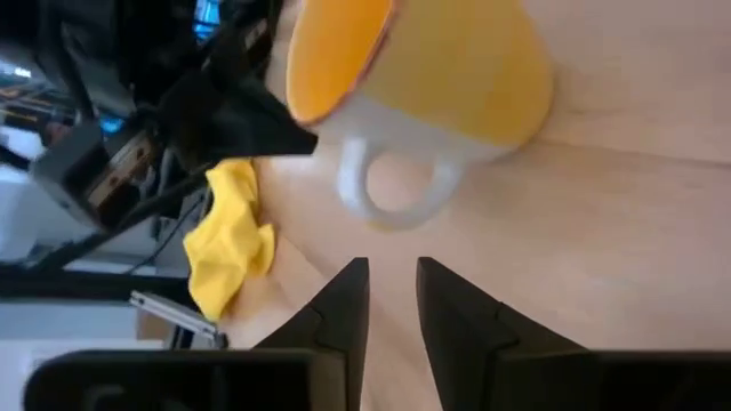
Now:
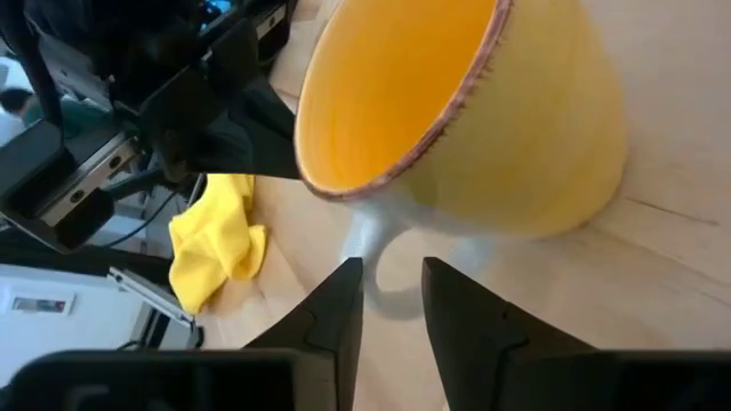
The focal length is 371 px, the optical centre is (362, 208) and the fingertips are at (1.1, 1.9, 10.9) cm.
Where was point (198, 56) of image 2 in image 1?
[199, 64]
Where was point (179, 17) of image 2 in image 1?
[182, 31]
